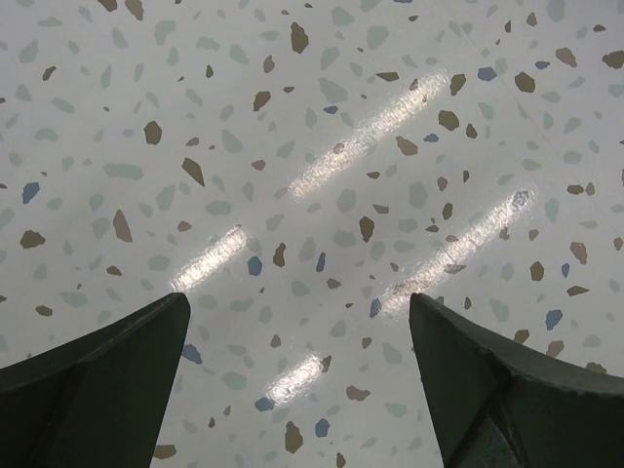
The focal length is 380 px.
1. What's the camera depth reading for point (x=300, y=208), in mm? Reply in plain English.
The range from the camera to point (x=300, y=208) is 309 mm.
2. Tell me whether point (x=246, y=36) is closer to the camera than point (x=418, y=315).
no
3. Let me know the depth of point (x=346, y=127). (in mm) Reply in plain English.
The estimated depth of point (x=346, y=127) from the camera is 309 mm.
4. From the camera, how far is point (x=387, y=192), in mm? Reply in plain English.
From the viewpoint of this photo, point (x=387, y=192) is 310 mm away.
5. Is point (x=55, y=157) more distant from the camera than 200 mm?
yes
